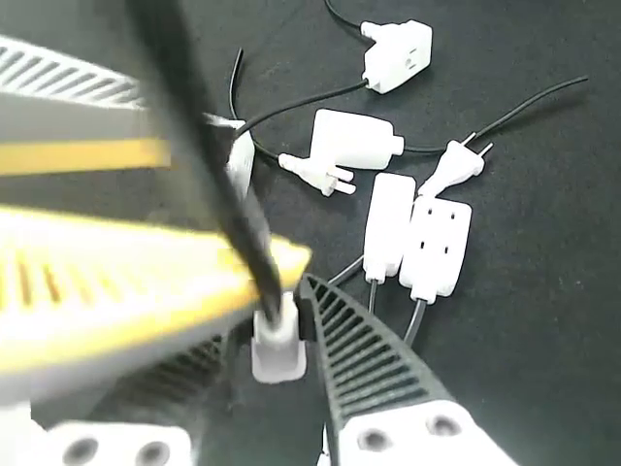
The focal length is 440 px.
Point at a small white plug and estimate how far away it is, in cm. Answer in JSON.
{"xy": [460, 164], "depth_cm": 25.9}
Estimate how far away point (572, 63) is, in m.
0.30
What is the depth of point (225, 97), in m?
0.33
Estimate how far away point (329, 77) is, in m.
0.33
